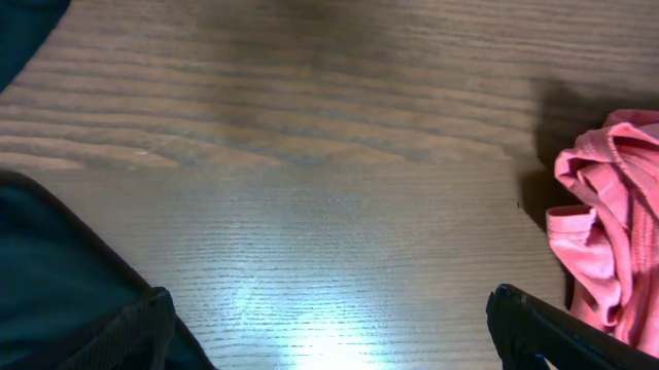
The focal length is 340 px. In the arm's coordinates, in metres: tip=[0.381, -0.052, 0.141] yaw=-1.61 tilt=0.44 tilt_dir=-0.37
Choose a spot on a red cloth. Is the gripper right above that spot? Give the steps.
Red cloth: pixel (602, 231)
Spot straight below the gripper: (299, 222)
Offset right in the image ≈ 0.204 m
Offset up in the image ≈ -0.001 m
Image right, in the arm's axes = (cos(yaw), sin(yaw)) = (cos(-1.61), sin(-1.61)) = (-0.039, -0.999)
Image up, in the arm's axes = (-sin(yaw), cos(yaw)) = (0.999, -0.039)
Move = offset right * image right + offset up * image up = 0.204 * (-0.039, -0.999) + (-0.001) * (0.999, -0.039) = (-0.009, -0.204) m
Goal = tip + move = (0.381, -0.052) + (-0.009, -0.204) = (0.372, -0.256) m
Distance to move = sqrt((-0.009)^2 + (-0.204)^2) = 0.204 m
Lined up (within 0.02 m)? 0.204 >= 0.02, so no
